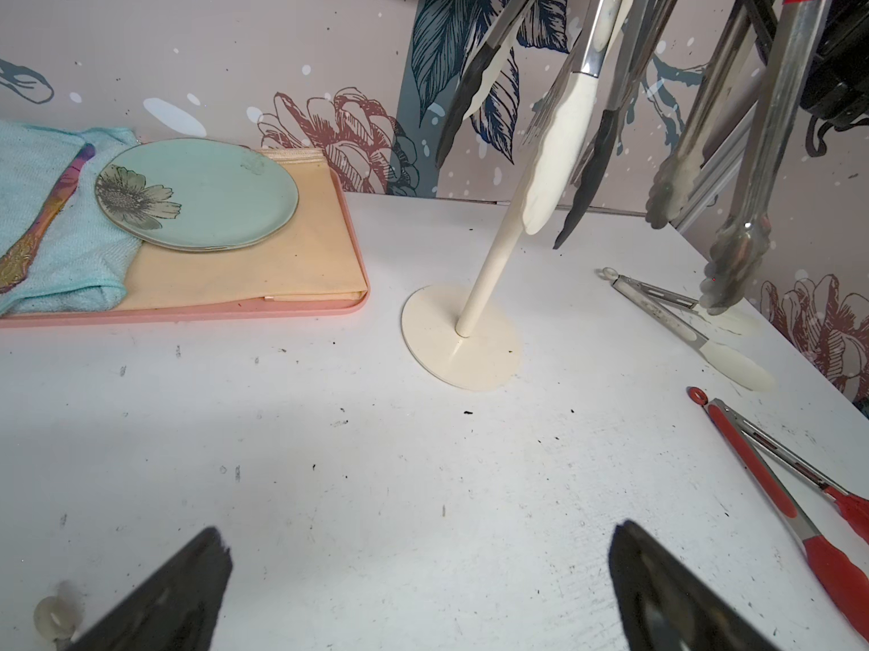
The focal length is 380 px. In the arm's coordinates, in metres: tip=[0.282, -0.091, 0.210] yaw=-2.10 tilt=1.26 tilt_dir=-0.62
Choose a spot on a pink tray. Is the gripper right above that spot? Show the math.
Pink tray: pixel (257, 308)
Where the gripper would land: (323, 650)
Gap right in the picture ≈ -0.103 m
Gap up in the picture ≈ 0.237 m
Picture right, in the arm's axes = (cos(yaw), sin(yaw)) = (cos(-2.10), sin(-2.10)) = (-0.505, -0.863)
Picture up, in the arm's axes = (-sin(yaw), cos(yaw)) = (0.863, -0.505)
Move = gap right * picture right + gap up * picture up = -0.103 * (-0.505, -0.863) + 0.237 * (0.863, -0.505) = (0.257, -0.031) m
Target = tip + move = (0.282, -0.091) + (0.257, -0.031) = (0.539, -0.122) m
Length of the move = sqrt(0.257^2 + (-0.031)^2) = 0.259 m
Lined up (within 0.02 m)? 0.259 >= 0.02, so no
